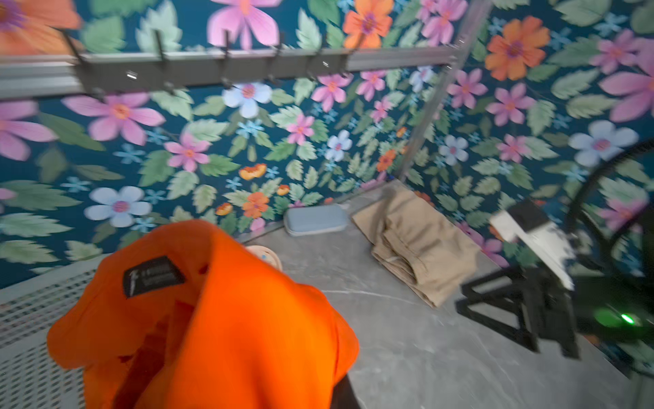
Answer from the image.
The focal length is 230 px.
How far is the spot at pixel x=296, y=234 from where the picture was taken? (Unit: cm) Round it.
63

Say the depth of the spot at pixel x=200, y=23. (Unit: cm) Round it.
31

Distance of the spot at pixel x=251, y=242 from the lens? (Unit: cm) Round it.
61

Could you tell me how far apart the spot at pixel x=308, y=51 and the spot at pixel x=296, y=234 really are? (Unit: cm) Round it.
40

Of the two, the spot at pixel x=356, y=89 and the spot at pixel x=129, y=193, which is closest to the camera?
spot at pixel x=129, y=193

